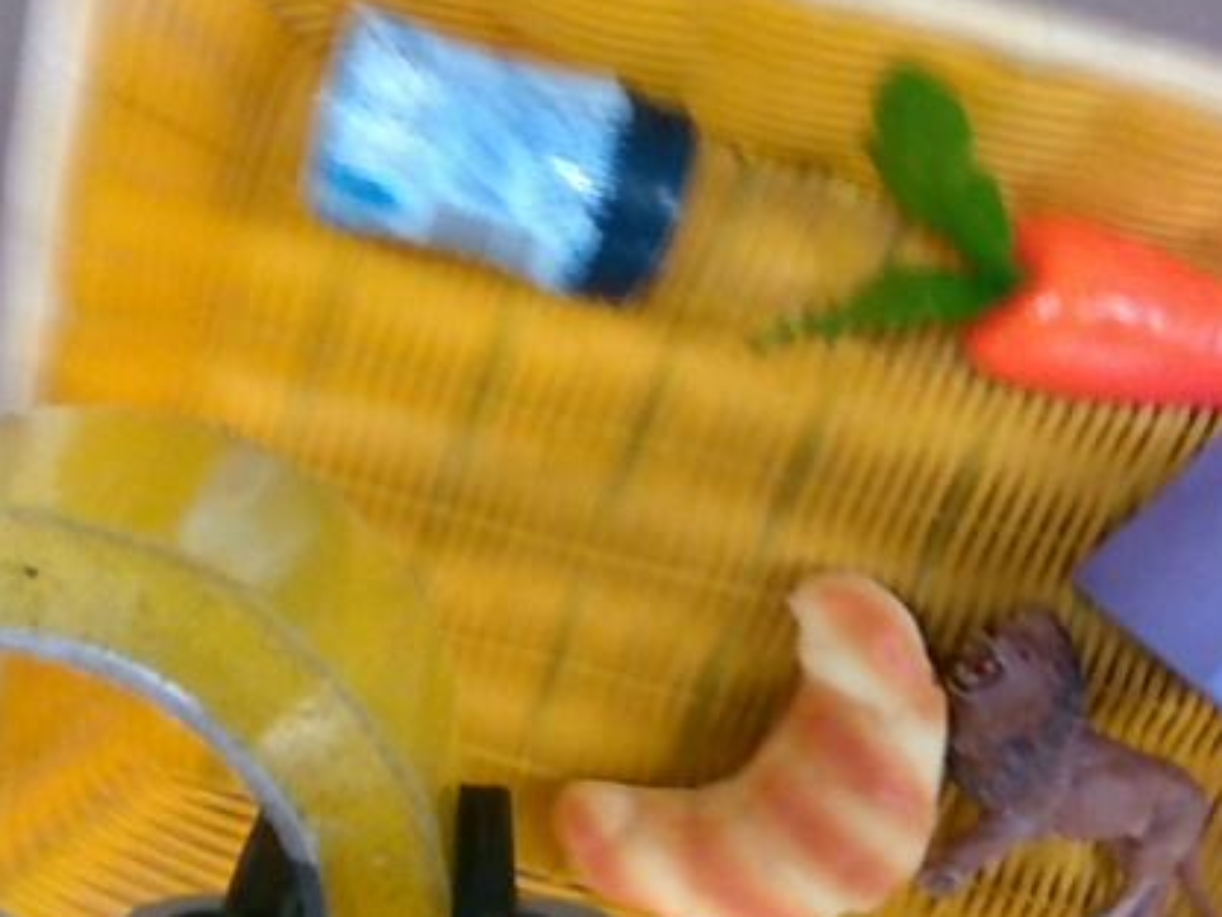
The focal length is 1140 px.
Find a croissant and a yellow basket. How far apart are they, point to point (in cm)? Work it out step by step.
Croissant: pixel (809, 836), depth ≈ 29.9 cm
Yellow basket: pixel (609, 483), depth ≈ 30.9 cm
Offset in the image plane ≈ 10.6 cm
Depth offset = 30.9 - 29.9 = 1.0 cm
Total distance = sqrt(offset in the image plane^2 + depth offset^2) = sqrt(10.6^2 + 1.0^2) = 10.6 cm
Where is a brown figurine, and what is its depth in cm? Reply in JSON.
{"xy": [1032, 759], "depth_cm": 29.5}
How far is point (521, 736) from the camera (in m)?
0.33
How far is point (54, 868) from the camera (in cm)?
28.7
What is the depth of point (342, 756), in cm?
12.7
